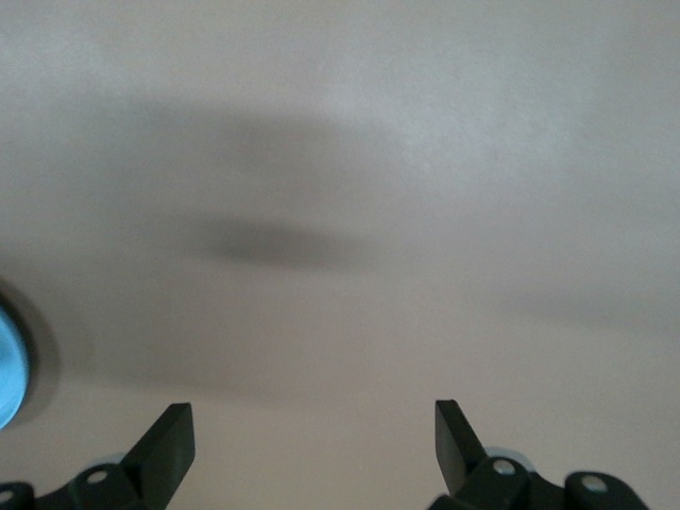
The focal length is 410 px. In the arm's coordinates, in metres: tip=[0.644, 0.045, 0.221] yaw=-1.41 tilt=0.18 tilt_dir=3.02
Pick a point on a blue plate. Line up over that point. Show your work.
Blue plate: at (13, 350)
Going straight down, the gripper lands at: (340, 251)
Offset right in the picture ≈ -0.328 m
Offset up in the picture ≈ -0.099 m
Picture right, in the arm's axes = (cos(yaw), sin(yaw)) = (cos(-1.41), sin(-1.41)) = (0.160, -0.987)
Picture up, in the arm's axes = (-sin(yaw), cos(yaw)) = (0.987, 0.160)
Move = offset right × picture right + offset up × picture up = -0.328 × (0.160, -0.987) + (-0.099) × (0.987, 0.160) = (-0.150, 0.308) m
Target = tip + move = (0.644, 0.045) + (-0.150, 0.308) = (0.494, 0.353) m
Distance to move = √((-0.150)² + 0.308²) = 0.343 m
Lined up before the move (within 0.02 m)? 0.343 ≥ 0.02, so no
